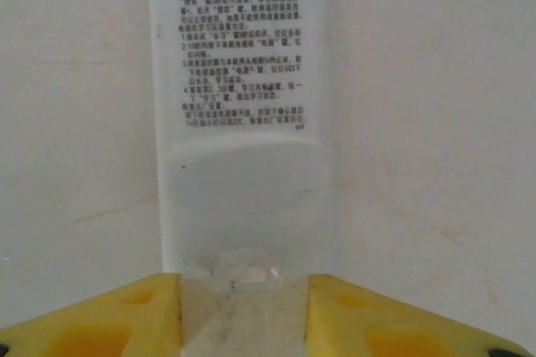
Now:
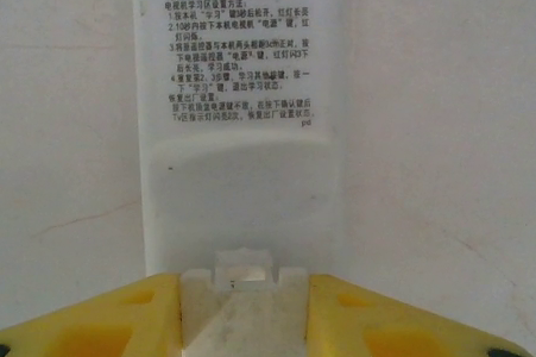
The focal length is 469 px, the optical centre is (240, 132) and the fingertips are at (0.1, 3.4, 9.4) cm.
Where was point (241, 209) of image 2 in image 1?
[245, 202]
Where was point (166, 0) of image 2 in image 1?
[180, 24]
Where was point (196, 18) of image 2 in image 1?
[205, 39]
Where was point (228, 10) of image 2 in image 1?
[232, 31]
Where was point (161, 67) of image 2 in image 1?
[175, 80]
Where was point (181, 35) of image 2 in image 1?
[192, 53]
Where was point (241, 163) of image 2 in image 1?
[244, 162]
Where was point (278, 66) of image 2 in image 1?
[275, 78]
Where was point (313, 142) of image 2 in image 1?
[306, 144]
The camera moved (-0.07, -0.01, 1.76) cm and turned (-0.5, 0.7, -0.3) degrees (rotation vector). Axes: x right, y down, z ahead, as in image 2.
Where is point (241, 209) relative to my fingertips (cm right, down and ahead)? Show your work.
Match in image 1: (245, 202)
Lens distortion: small
With the camera's turn undone = (245, 202) rotated by (0.5, -0.7, 0.3) degrees = (239, 198)
Disparity in y = 198 − 209 = -11 px
Pixels from centre = 198 − 132 = 66 px
Depth = (focal length × move down − pixels from centre × move ahead) ÷ disparity = (469 × (-0.01) − 66 × 1.76) ÷ (-11) = (-4.69 − 116.16) ÷ (-11) = -120.85 ÷ (-11) = 11.0 cm
Right of the camera = (x − centre x) × depth ÷ focal length = (241 − 240) × 11.0 ÷ 469 = 0.0 cm
Down from the camera = (y − centre y) × depth ÷ focal length = (209 − 132) × 11.0 ÷ 469 = 1.8 cm
Offset = (right, down, depth) − fingertips = (0.0, 1.8, 11.0) − (0.1, 3.4, 9.4) = (-0.1, -1.6, 1.6) cm
If I closed now, would that point be between the fingertips? no
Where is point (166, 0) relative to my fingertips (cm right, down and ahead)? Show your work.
Match in image 1: (180, 24)
Lens distortion: small
With the camera's turn undone = (180, 24) rotated by (0.5, -0.7, 0.3) degrees = (175, 19)
Disparity in y = 19 − 0 = 19 px
Pixels from centre = 19 − 132 = -113 px
Depth = (focal length × move down − pixels from centre × move ahead) ÷ disparity = (469 × (-0.01) − (-113) × 1.76) ÷ 19 = (-4.69 − (-198.88)) ÷ 19 = 194.19 ÷ 19 = 10.2 cm
Right of the camera = (x − centre x) × depth ÷ focal length = (166 − 240) × 10.2 ÷ 469 = -1.6 cm
Down from the camera = (y − centre y) × depth ÷ focal length = (0 − 132) × 10.2 ÷ 469 = -2.9 cm
Offset = (right, down, depth) − fingertips = (-1.6, -2.9, 10.2) − (0.1, 3.4, 9.4) = (-1.7, -6.3, 0.8) cm
If I closed now, would that point be between the fingertips? no
